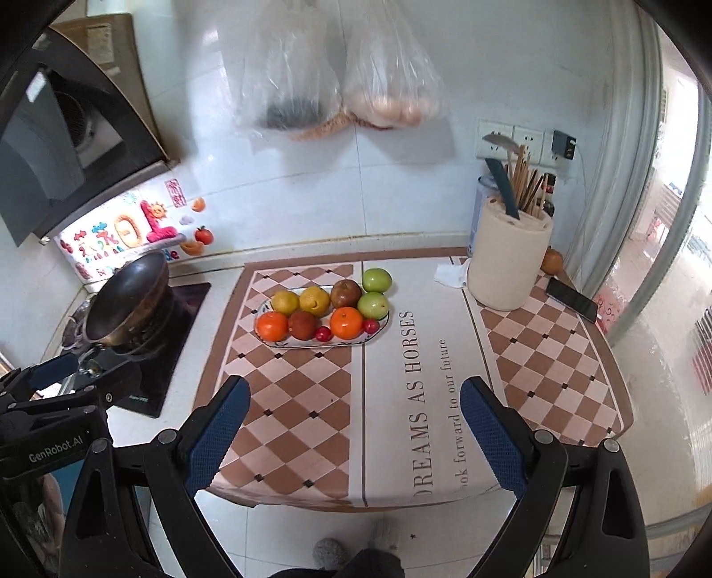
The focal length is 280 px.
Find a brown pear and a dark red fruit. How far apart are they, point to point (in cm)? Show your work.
Brown pear: pixel (346, 293), depth ≈ 53.1 cm
Dark red fruit: pixel (302, 324), depth ≈ 50.0 cm
Offset in the image plane ≈ 9.9 cm
Depth offset = 53.1 - 50.0 = 3.1 cm
Total distance = √(offset in the image plane² + depth offset²) = √(9.9² + 3.1²) = 10.4 cm
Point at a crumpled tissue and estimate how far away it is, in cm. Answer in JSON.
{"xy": [450, 274], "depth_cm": 61.4}
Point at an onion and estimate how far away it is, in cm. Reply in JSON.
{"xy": [552, 260], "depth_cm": 56.3}
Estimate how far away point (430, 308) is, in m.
0.563
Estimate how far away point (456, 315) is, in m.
0.541
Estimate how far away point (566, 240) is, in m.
0.637
